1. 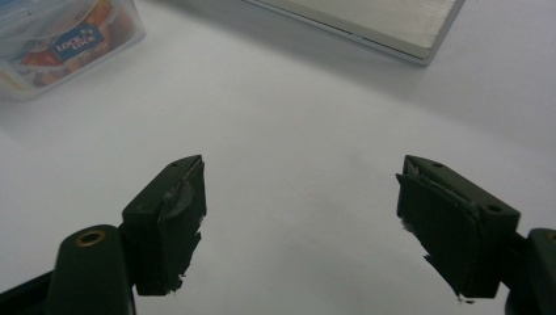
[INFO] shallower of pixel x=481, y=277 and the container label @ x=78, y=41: Pixel x=481, y=277.
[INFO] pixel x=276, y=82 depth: 0.218 meters.
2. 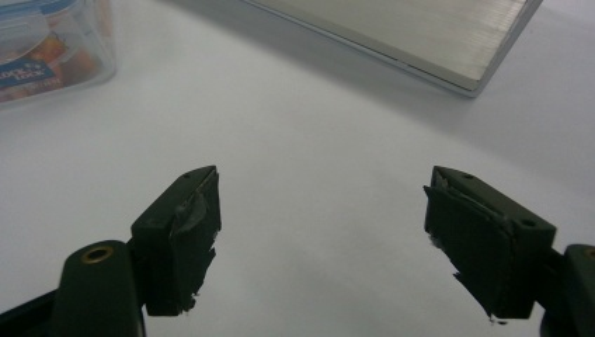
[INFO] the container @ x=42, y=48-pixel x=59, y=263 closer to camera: Pixel x=59, y=263.
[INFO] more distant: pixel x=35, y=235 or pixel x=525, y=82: Pixel x=525, y=82.
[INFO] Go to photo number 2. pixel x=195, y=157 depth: 0.201 meters.
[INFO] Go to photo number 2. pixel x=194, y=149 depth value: 0.204 meters.
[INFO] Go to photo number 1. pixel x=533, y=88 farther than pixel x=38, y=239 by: 0.044 meters.
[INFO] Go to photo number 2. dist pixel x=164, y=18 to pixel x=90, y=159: 0.158 meters.
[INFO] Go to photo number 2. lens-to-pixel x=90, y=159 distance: 0.201 meters.
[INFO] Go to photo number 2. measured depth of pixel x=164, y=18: 0.284 meters.
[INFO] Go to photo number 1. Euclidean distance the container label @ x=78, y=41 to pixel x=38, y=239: 0.144 meters.
